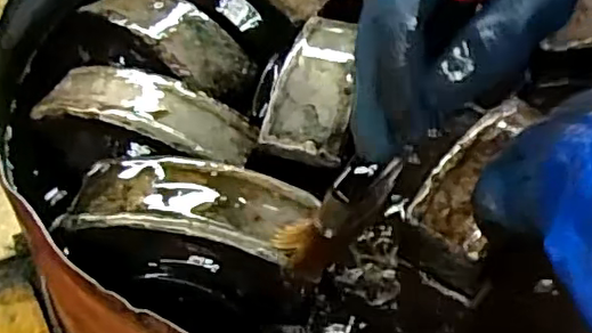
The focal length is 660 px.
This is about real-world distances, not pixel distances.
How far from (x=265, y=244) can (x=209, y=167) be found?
6.9cm

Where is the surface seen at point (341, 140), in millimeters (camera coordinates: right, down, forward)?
(32, -18, 470)

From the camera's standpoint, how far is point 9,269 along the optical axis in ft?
2.771

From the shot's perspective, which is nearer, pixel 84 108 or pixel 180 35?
pixel 84 108

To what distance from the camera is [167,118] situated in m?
0.458

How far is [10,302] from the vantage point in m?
0.809

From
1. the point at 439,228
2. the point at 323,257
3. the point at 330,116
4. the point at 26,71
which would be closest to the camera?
the point at 323,257

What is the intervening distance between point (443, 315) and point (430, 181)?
0.088m

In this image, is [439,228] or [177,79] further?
[177,79]

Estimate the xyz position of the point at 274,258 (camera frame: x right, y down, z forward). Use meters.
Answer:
(-0.013, 0.054, 0.387)

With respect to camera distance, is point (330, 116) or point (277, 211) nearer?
point (277, 211)

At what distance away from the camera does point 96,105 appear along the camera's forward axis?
0.461m

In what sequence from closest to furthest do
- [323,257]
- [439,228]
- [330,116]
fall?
[323,257]
[439,228]
[330,116]

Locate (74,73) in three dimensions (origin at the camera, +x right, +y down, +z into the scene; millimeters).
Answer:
(-167, -70, 500)

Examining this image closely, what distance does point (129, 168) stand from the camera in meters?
0.423

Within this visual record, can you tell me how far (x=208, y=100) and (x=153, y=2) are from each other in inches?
4.71

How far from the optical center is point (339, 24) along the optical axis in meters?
0.572

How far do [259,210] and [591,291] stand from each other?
221 millimetres

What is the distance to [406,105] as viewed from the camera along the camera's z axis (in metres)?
0.292

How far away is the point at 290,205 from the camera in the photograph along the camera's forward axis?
1.368 feet

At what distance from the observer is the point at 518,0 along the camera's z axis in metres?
0.274

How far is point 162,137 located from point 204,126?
0.031 metres

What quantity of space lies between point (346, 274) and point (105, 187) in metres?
0.174
